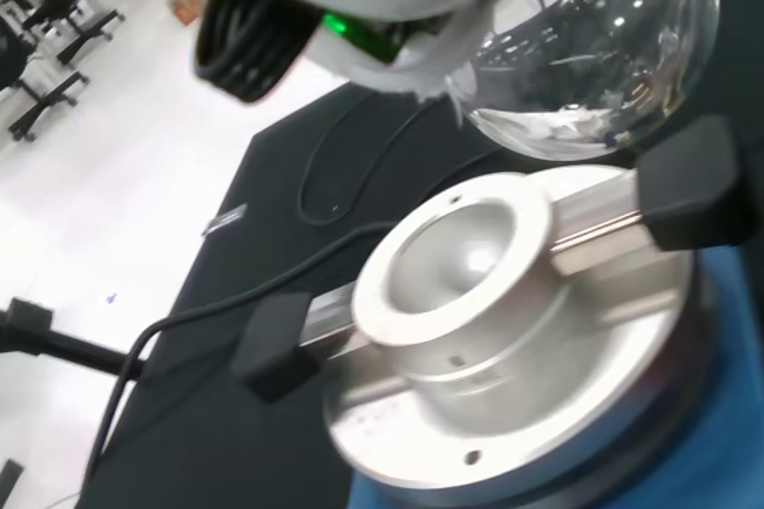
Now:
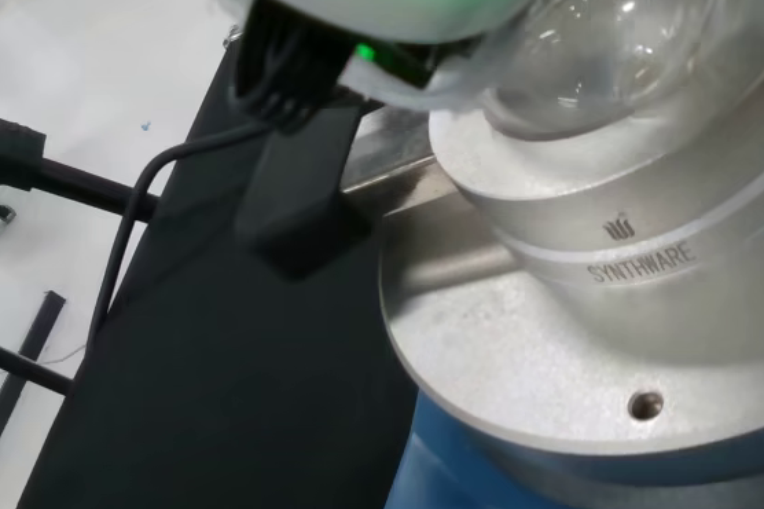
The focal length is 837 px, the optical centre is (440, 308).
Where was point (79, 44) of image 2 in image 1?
[45, 221]
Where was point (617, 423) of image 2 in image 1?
[458, 467]
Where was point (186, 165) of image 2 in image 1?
[169, 335]
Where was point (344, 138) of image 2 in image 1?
[301, 312]
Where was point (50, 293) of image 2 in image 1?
[8, 461]
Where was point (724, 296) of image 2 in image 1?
[515, 395]
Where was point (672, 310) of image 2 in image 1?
[490, 405]
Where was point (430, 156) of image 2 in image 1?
[354, 322]
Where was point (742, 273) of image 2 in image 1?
[524, 382]
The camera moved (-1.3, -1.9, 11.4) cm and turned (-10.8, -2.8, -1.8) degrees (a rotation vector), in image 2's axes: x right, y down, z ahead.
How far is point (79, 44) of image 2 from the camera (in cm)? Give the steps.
Match in image 1: (45, 221)
Lens distortion: small
Corrected for the turn = (45, 221) rotated by (10.8, 2.8, 1.8) degrees = (85, 48)
Parallax in x = 85 - 79 = 6 px, too small to triangulate
Depth by eye ≈ 392.5 cm
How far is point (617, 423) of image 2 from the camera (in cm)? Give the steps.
Match in image 1: (458, 467)
Lens distortion: small
Corrected for the turn = (458, 467) rotated by (10.8, 2.8, 1.8) degrees = (496, 309)
Parallax in x = 496 - 617 = -121 px
Pixels from centre = 496 - 440 = 56 px
Depth = (focal length × move right - pixels from centre × move ahead) / parallax = (837 × (-1.3) - 56 × 11.4) / (-121) = (-1088.1 - 638.4) / (-121) = -1726.5 / (-121) = 14.3 cm
